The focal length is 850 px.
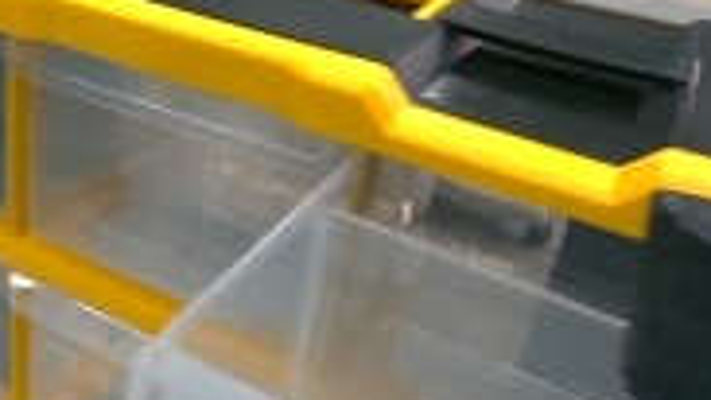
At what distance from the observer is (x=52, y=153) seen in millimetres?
273

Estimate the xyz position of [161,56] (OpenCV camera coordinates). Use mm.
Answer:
(-55, -41, 233)

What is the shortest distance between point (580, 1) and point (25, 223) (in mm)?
1164

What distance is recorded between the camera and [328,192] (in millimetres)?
204

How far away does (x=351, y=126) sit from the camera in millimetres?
215

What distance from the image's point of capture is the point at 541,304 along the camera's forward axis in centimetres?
19.3

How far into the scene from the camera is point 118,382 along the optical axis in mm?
304

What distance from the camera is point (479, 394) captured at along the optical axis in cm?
20.8

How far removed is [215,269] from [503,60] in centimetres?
10.8

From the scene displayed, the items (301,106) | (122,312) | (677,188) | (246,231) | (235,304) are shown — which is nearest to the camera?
(235,304)

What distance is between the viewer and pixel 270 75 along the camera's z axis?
223mm

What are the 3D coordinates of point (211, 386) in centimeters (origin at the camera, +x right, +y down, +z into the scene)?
(-2.4, 3.1, 14.0)

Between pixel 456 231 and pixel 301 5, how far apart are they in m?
0.084

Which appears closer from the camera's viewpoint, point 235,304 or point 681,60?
point 235,304

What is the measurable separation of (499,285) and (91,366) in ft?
0.580

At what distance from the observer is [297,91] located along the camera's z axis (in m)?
0.219

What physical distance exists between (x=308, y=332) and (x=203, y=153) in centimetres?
6.5

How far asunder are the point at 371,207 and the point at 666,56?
0.361 ft

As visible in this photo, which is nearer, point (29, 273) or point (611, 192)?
point (611, 192)

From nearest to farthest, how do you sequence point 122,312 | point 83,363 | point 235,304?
point 235,304 → point 122,312 → point 83,363

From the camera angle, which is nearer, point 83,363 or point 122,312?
point 122,312

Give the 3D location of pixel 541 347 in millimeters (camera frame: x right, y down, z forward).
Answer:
(39, 32, 197)

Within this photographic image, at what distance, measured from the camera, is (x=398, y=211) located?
0.765 ft
